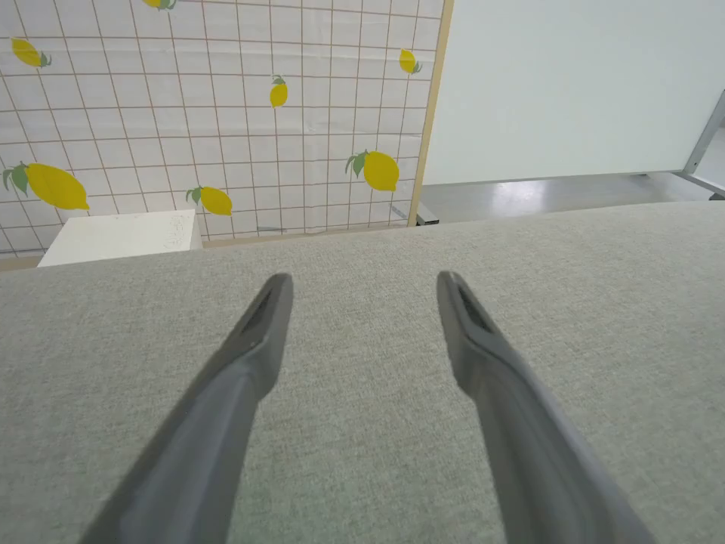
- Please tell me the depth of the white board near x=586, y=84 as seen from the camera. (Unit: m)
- Depth: 1.013 meters.
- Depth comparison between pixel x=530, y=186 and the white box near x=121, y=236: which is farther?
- Pixel x=530, y=186, it's more distant.
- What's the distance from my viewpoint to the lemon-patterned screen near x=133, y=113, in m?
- Close to 0.582 meters.
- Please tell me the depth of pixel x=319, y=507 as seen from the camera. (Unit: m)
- Somewhere near 0.120 meters.
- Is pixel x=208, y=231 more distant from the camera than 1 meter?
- No
